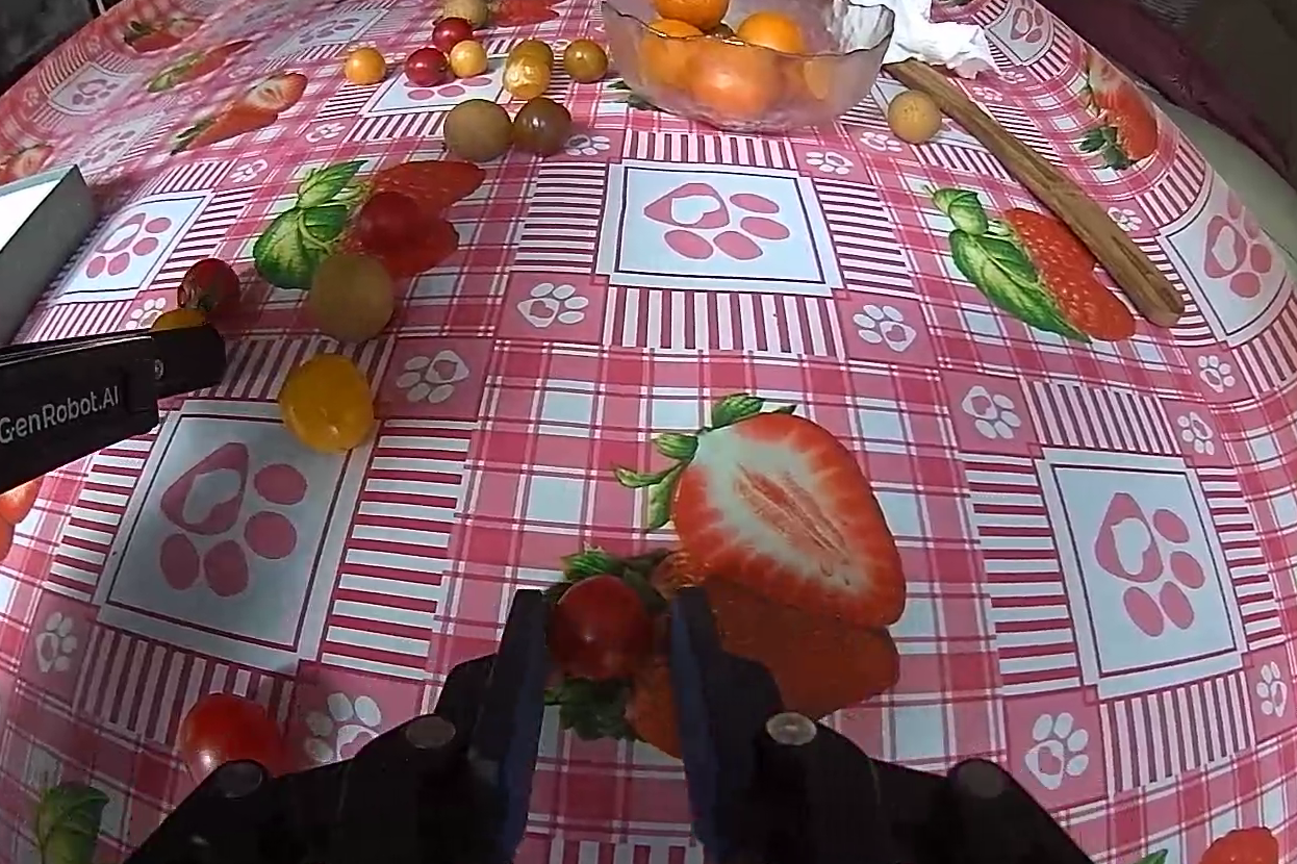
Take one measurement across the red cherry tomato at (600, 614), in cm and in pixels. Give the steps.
Actual size ≈ 2.0 cm
Opposite edges: (600, 576), (600, 679)
Size in pixels = 679 − 576 = 103 px
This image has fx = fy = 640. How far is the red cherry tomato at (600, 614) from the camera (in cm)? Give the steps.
Depth = focal length × actual size ÷ size in pixels = 640 × 2.0 ÷ 103 = 12.4 cm
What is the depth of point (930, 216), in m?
0.206
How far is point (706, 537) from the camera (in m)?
0.139
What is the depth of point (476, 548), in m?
0.139
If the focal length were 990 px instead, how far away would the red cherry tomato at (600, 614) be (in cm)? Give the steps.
Depth = focal length × actual size ÷ size in pixels = 990 × 2.0 ÷ 103 = 19.2 cm
